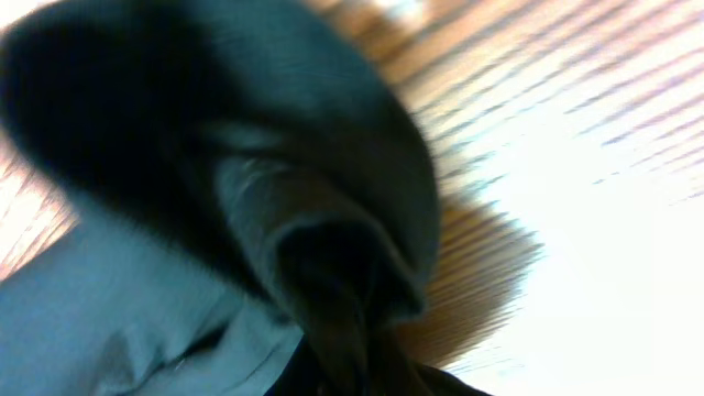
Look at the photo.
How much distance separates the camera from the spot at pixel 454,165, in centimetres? 11.1 cm.
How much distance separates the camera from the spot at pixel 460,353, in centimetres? 16.0 cm.
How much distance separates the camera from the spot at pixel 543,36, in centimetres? 8.8 cm.
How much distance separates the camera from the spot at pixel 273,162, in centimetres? 11.4 cm.
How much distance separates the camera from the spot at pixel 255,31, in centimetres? 9.3 cm.
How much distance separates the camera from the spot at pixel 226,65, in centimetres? 10.0 cm.
